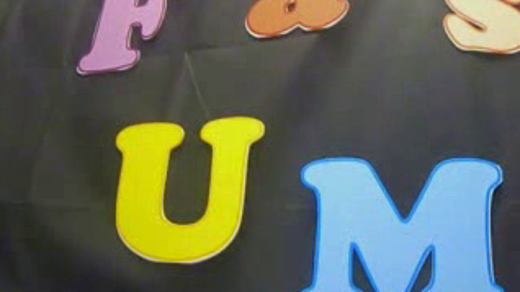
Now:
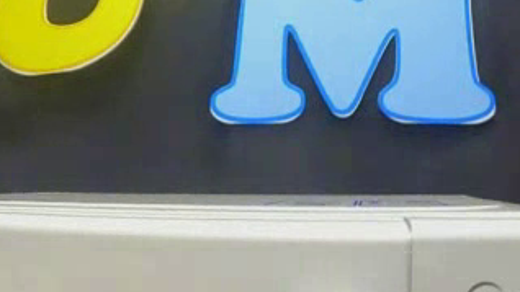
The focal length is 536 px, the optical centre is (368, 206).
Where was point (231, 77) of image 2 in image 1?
[311, 281]
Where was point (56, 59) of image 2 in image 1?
[175, 251]
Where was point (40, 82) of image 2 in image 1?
[161, 265]
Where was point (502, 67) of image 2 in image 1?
[513, 266]
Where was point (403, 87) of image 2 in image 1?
[437, 289]
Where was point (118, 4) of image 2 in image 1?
[223, 213]
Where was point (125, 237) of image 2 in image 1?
out of view
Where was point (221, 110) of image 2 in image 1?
out of view
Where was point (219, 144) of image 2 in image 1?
out of view
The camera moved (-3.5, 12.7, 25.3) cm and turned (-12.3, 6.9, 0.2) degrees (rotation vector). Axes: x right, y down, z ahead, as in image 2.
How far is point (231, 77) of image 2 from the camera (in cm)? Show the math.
Same point in image 1: (311, 281)
Lens distortion: too large to triangulate
Depth ≈ 61.6 cm
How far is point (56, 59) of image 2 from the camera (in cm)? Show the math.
Same point in image 1: (175, 251)
Lens distortion: too large to triangulate
Depth ≈ 60.5 cm
